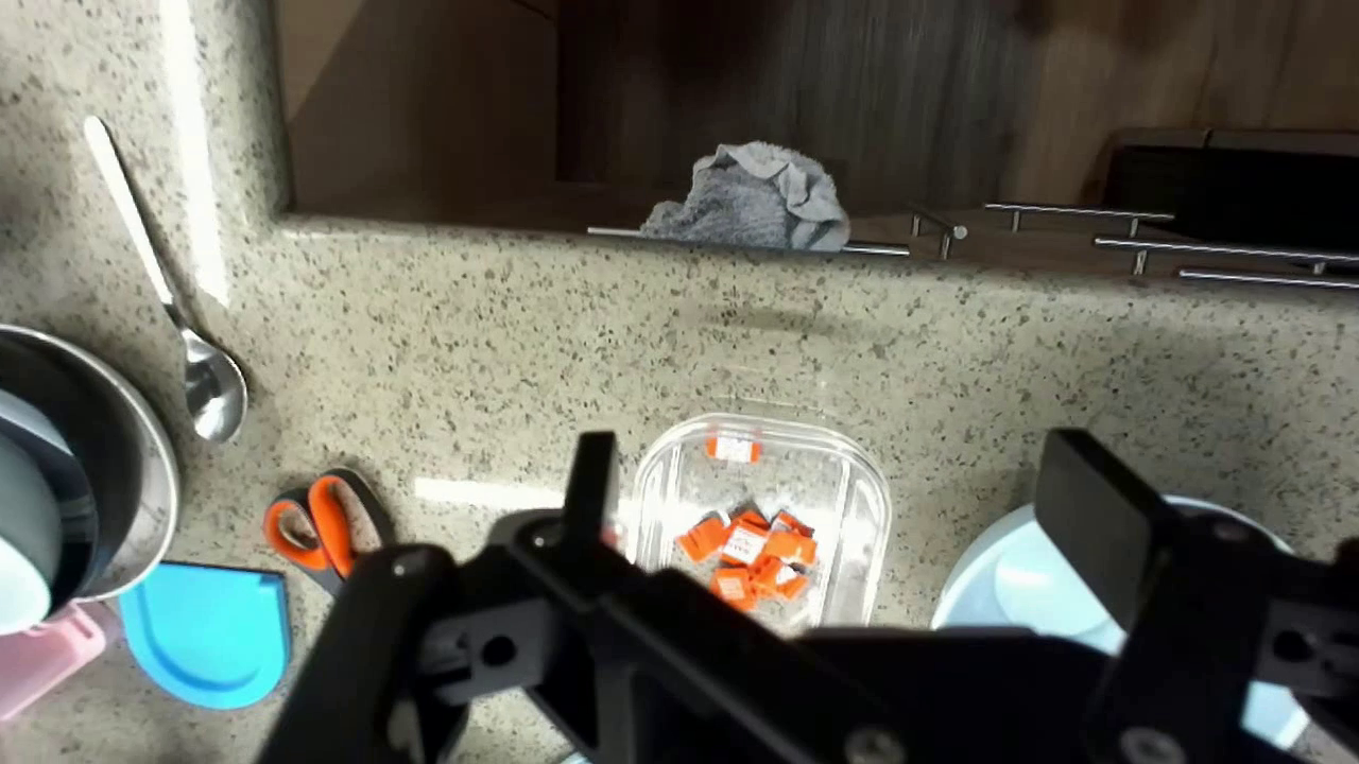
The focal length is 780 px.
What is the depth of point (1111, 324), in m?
0.409
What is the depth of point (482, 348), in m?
0.436
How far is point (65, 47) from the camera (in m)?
0.408
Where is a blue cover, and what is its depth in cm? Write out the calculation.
Pixel: (205, 613)
Opposite edges: (125, 629), (288, 645)
Apparent span = sqrt((288 - 125)**2 + (645 - 629)**2) = 164 px
Physical span ~ 10.7 cm
Distance from the camera = focal length * physical span / apparent span = 780 * 10.7 / 164 = 50.9 cm
